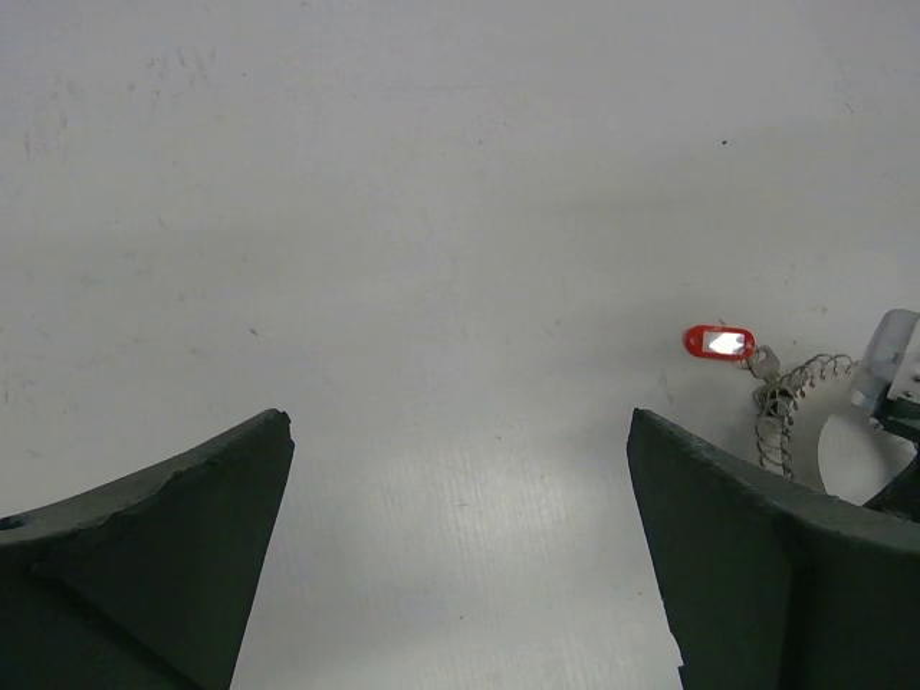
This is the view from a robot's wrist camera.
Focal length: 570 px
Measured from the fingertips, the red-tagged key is 30.8 cm away.
